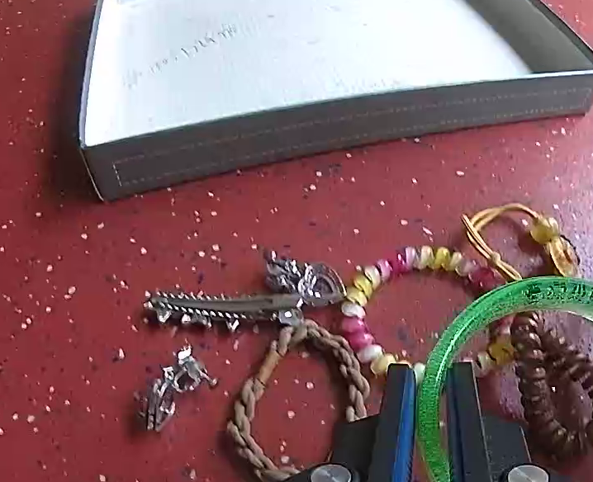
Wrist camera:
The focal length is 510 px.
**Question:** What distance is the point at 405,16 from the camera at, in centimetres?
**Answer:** 32.9

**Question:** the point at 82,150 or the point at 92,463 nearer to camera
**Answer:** point at 92,463

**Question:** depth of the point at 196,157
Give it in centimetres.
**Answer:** 22.7

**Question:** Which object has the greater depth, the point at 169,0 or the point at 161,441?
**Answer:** point at 169,0

